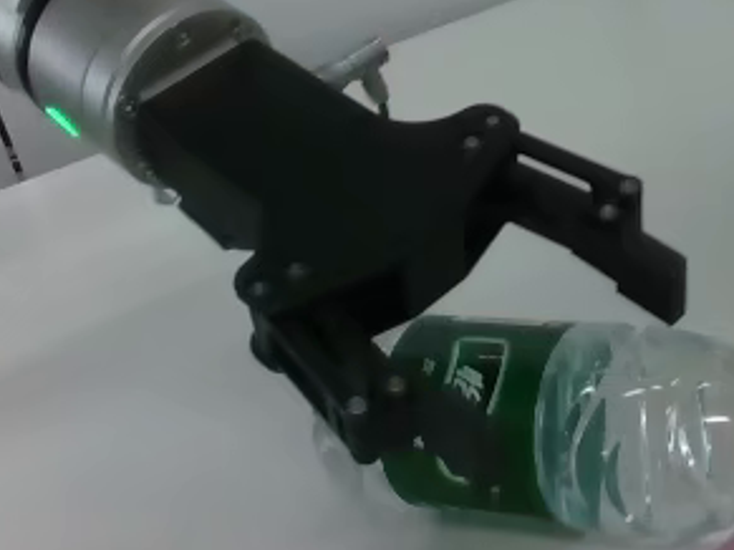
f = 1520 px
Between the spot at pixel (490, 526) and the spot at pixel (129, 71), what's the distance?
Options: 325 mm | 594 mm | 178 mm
178 mm
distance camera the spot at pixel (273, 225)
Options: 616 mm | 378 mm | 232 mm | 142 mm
378 mm
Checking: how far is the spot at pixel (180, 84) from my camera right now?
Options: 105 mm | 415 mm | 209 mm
415 mm
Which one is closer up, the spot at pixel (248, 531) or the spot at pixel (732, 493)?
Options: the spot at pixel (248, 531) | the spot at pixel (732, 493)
the spot at pixel (732, 493)
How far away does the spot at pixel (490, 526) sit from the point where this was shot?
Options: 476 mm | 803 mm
476 mm
